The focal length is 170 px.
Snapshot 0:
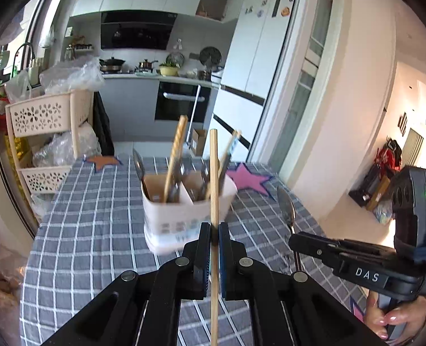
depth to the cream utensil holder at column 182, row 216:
26.0 cm.
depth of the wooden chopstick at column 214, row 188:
13.3 cm.
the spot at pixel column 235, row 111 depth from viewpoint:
119.5 cm.
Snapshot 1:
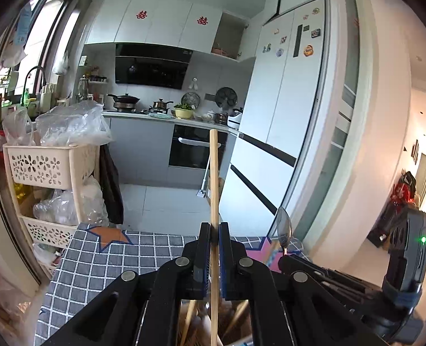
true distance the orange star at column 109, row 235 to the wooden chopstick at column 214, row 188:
44.6 cm.
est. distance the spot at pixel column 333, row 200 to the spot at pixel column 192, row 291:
67.9 cm.
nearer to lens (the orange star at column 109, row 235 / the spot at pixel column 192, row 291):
The spot at pixel column 192, row 291.
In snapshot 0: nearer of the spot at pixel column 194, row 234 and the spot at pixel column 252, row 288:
The spot at pixel column 252, row 288.
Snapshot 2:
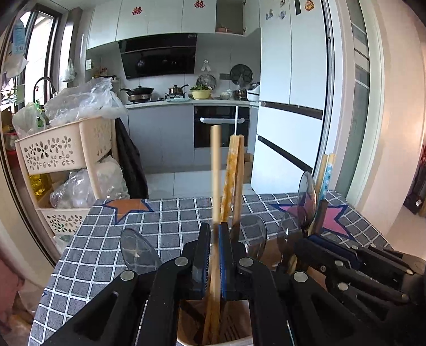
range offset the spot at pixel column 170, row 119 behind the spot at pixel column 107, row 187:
118.2 cm.
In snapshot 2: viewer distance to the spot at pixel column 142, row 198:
69.6 cm.
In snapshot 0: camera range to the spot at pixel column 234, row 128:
120.9 cm.
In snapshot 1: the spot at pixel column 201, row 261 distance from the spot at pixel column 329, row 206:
67.6 cm.
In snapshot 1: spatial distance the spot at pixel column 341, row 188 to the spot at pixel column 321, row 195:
9.9 cm.
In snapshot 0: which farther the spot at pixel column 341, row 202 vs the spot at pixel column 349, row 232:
The spot at pixel column 341, row 202.
